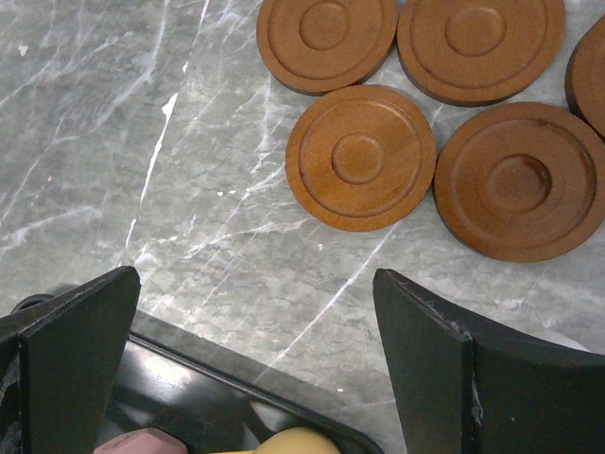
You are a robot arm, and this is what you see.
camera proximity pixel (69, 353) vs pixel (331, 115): Pixel (69, 353)
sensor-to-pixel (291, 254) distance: 32.3 cm
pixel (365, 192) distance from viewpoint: 30.8 cm
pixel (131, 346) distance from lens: 34.1 cm
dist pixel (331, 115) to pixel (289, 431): 23.4 cm
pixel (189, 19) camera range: 35.1 cm
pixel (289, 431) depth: 29.3 cm
